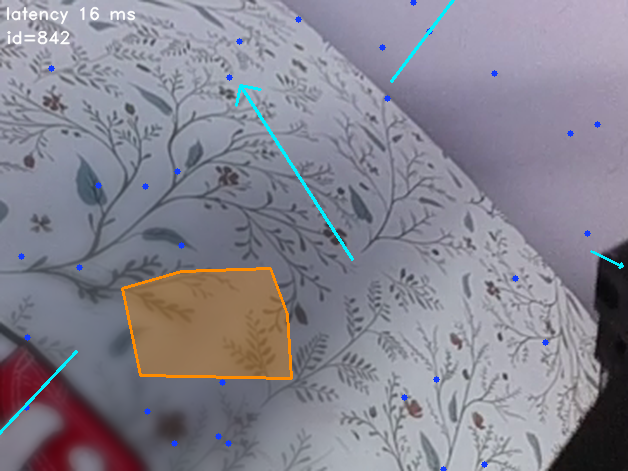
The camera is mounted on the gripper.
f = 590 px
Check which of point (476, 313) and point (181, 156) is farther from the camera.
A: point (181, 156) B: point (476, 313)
B
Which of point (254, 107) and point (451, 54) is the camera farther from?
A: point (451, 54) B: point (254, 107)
A
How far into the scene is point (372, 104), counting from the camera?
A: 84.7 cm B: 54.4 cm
B
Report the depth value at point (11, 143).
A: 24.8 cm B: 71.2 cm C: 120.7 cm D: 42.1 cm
A
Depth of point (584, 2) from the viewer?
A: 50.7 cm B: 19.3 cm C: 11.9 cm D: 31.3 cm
A
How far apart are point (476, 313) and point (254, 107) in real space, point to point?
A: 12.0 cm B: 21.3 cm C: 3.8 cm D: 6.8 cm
B
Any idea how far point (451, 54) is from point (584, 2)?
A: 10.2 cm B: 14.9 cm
B
